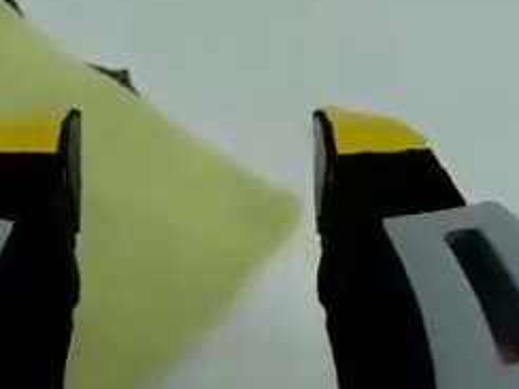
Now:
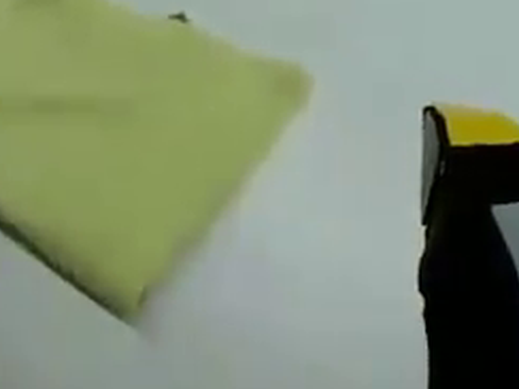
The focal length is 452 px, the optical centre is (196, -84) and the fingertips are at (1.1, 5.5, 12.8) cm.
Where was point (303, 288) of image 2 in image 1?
out of view
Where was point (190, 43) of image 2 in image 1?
[136, 122]
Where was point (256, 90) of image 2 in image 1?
[222, 213]
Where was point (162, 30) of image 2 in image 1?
[97, 90]
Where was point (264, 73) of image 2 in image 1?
[234, 190]
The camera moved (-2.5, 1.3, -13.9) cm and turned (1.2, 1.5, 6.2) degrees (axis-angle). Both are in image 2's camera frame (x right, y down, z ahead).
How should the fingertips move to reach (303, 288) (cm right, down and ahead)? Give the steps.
In image 1: out of view, so can't triangulate
Depth by eye ≈ 17.3 cm
Right of the camera ≈ 5.6 cm
Down from the camera ≈ 19.7 cm
From the fingertips = (right, down, depth) − fingertips = (5.6, 19.7, 17.3) − (1.1, 5.5, 12.8) = (4.5, 14.2, 4.5) cm
Between the fingers? no
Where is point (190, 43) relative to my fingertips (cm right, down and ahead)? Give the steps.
In image 1: (136, 122)
Lens distortion: too large to triangulate
Depth by eye ≈ 35.0 cm
Right of the camera ≈ -0.5 cm
Down from the camera ≈ 10.2 cm
From the fingertips = (right, down, depth) − fingertips = (-0.5, 10.2, 35.0) − (1.1, 5.5, 12.8) = (-1.6, 4.7, 22.2) cm
Between the fingers? no
